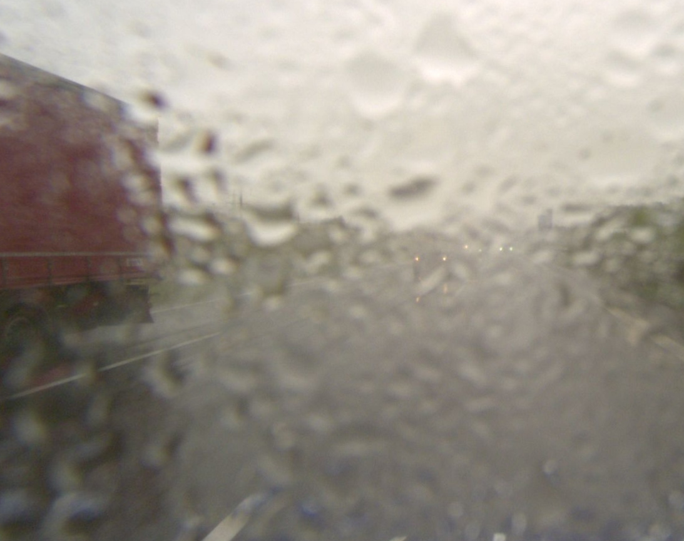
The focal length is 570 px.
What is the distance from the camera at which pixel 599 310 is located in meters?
12.3

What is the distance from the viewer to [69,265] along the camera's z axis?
933 centimetres

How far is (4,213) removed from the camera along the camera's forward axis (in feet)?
27.5

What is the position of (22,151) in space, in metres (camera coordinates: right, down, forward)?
(-3.78, -1.54, 8.65)

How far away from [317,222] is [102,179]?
199 feet

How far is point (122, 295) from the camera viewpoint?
37.2 feet

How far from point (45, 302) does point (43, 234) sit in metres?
1.62

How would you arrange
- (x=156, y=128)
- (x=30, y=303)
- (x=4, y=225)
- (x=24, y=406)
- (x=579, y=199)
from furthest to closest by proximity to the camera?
(x=156, y=128) → (x=30, y=303) → (x=4, y=225) → (x=24, y=406) → (x=579, y=199)

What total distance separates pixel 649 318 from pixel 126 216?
9.69 m

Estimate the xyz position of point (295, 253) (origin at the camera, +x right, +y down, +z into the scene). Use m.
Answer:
(-2.77, -1.41, 48.15)

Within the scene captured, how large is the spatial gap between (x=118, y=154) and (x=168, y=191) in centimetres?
121

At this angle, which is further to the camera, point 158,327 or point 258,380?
point 158,327

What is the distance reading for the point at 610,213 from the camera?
9.21 feet

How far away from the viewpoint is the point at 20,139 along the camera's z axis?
28.3 feet

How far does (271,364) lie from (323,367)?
91 cm

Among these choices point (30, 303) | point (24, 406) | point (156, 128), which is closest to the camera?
point (24, 406)

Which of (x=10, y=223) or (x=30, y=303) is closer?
(x=10, y=223)

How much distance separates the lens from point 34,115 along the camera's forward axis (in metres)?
8.84

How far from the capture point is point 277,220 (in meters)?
59.5

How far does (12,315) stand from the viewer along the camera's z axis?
27.2 ft

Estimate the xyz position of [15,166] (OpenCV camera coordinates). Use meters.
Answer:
(-3.80, -1.32, 8.55)

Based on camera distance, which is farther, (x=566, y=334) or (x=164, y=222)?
(x=164, y=222)

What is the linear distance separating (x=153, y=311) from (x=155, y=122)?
3267mm
